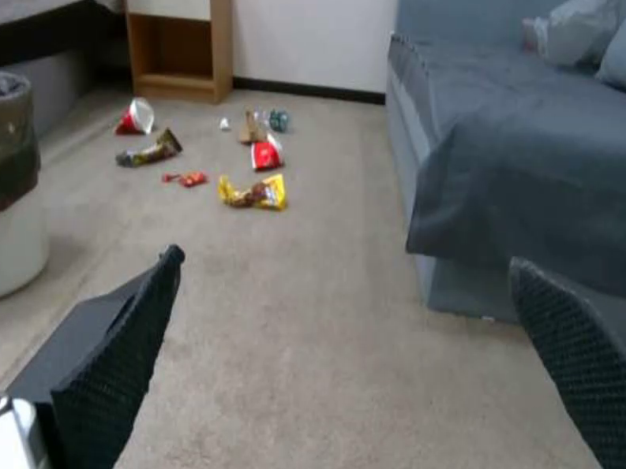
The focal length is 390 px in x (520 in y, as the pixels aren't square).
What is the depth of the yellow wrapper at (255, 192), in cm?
103.6
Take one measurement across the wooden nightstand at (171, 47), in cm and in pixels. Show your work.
True size ≈ 44.8 cm
Edge pixels: (129, 47), (231, 47)
Apparent size = 231 − 129 = 102 px
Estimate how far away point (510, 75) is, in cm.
93.8
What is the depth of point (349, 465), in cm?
49.2
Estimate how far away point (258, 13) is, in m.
1.88
